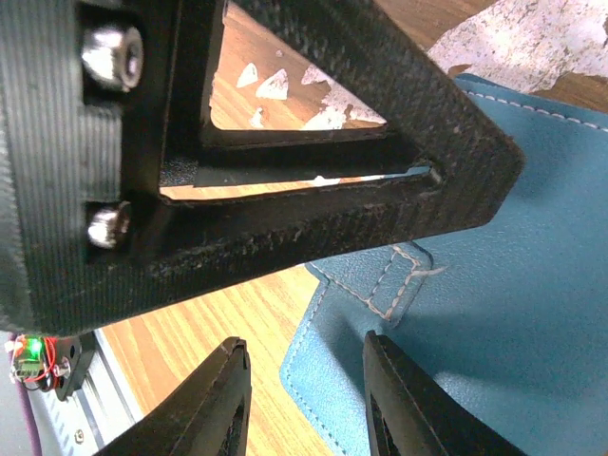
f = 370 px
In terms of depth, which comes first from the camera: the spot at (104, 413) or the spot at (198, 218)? spot at (198, 218)
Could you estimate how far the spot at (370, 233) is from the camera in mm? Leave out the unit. 63
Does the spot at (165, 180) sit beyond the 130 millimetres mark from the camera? Nope
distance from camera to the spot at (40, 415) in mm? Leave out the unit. 327
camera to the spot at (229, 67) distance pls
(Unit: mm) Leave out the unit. 164
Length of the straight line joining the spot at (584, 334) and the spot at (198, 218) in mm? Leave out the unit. 80
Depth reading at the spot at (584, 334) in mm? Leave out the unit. 76
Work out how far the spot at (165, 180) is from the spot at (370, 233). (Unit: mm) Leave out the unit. 59
